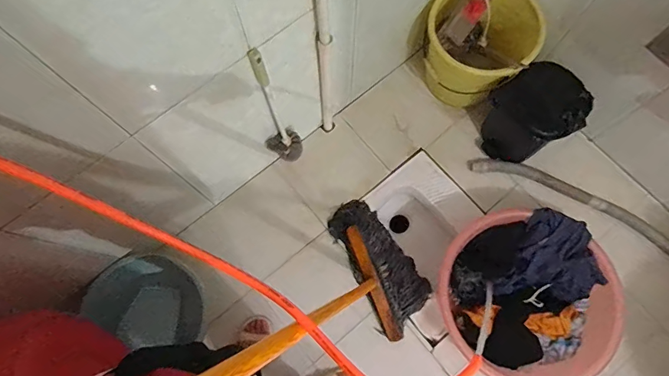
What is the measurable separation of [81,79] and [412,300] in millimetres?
1114

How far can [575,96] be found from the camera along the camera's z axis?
4.145 ft

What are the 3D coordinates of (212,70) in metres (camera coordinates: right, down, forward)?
(-0.257, -0.248, 0.879)

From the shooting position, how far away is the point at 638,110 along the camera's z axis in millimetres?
1287

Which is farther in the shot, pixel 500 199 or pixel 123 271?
pixel 500 199

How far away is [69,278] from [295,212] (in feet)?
2.328

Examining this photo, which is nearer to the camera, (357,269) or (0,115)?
(0,115)

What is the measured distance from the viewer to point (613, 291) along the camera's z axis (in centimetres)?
120.0

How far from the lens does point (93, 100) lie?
29.32 inches

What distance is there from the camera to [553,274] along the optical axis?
4.160ft

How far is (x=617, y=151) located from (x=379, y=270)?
887mm

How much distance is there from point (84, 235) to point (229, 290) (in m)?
0.490

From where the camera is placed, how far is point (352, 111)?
153.6 centimetres

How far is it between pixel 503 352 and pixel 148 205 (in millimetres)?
1148

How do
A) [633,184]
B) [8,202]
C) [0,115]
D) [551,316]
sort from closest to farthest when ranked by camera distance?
[0,115] → [8,202] → [551,316] → [633,184]

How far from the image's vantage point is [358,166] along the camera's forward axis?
149.1 centimetres

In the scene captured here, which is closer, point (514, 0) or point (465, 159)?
point (514, 0)

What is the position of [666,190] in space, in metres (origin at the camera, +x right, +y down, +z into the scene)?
(1.073, 0.009, 1.350)

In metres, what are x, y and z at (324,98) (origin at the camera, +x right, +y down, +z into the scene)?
(-0.033, -0.287, 1.332)

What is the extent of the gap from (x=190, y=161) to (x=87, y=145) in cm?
32.4

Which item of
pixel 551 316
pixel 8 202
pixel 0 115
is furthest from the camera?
pixel 551 316

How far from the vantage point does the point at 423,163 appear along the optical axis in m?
1.521

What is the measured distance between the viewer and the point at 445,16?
4.557 feet
